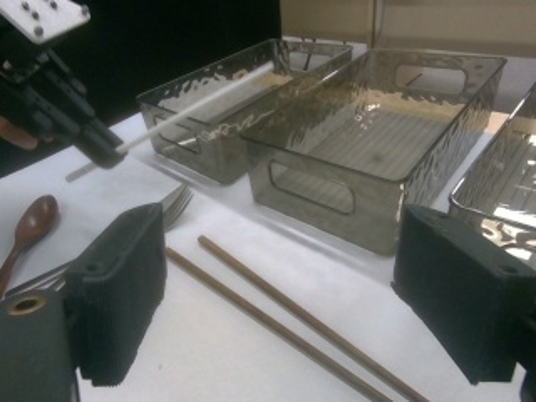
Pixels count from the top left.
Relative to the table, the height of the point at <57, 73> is 15.1 cm.
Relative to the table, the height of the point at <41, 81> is 15.1 cm.
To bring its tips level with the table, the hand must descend 15.7 cm.
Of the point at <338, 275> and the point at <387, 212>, the point at <387, 212> is higher.
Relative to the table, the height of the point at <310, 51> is 5.9 cm.
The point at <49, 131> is 12.3 cm above the table.
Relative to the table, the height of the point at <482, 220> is 7.4 cm.
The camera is 23.2 cm above the table.
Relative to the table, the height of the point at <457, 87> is 3.8 cm.
